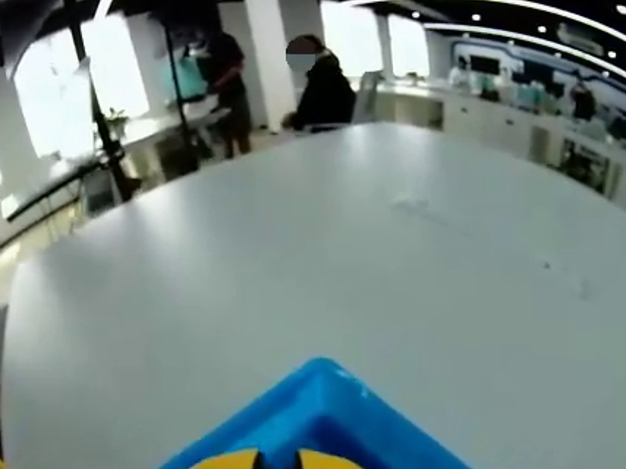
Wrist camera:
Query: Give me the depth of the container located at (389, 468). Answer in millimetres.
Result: 142
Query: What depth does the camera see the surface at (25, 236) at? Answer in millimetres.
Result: 2501
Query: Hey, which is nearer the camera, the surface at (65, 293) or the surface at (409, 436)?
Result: surface at (409, 436)
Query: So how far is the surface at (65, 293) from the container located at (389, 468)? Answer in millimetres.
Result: 437
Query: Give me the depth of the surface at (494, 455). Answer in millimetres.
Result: 144
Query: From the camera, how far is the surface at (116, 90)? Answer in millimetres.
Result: 2931
